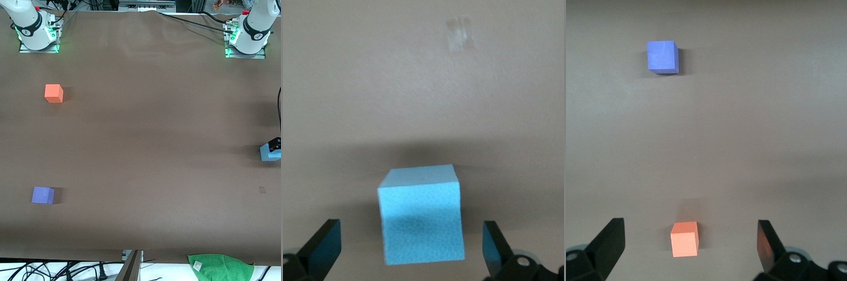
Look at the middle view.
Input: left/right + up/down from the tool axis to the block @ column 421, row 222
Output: 0.6 centimetres right, then 0.3 centimetres up
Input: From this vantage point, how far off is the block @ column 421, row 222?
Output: Roughly 16.4 centimetres
